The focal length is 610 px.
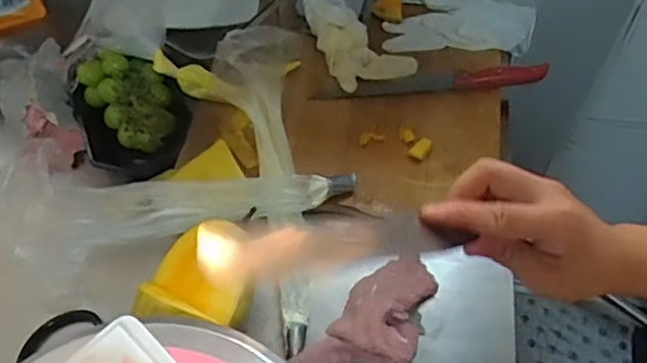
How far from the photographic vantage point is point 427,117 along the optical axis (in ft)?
2.290

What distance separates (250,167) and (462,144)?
0.790ft

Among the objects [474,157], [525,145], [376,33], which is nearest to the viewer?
[474,157]

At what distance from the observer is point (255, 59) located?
0.692m

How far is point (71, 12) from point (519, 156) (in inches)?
29.00

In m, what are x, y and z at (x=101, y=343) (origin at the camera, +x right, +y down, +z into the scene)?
(-0.159, 0.116, 0.439)

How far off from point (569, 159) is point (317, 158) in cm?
56.3

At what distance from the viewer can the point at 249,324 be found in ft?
1.850

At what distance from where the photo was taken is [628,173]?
1.050 metres

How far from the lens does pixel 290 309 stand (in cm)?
57.2

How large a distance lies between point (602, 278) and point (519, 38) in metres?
0.493

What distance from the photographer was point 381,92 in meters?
0.732

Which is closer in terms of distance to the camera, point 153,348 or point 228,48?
point 153,348

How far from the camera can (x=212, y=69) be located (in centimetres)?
69.8

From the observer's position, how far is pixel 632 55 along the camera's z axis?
849mm

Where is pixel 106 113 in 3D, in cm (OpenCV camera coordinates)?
(-24.9, -7.8, 70.4)

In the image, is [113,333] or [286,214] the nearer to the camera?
[113,333]

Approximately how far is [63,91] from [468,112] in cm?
47.3

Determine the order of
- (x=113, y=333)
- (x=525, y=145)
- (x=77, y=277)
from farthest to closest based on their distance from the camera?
(x=525, y=145) > (x=77, y=277) > (x=113, y=333)

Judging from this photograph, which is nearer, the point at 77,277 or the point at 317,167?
the point at 77,277

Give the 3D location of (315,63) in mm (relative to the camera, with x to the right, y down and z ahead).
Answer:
(-9, -145, 755)

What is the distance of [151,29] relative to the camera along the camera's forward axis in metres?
0.675

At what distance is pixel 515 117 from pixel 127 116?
60.4 cm
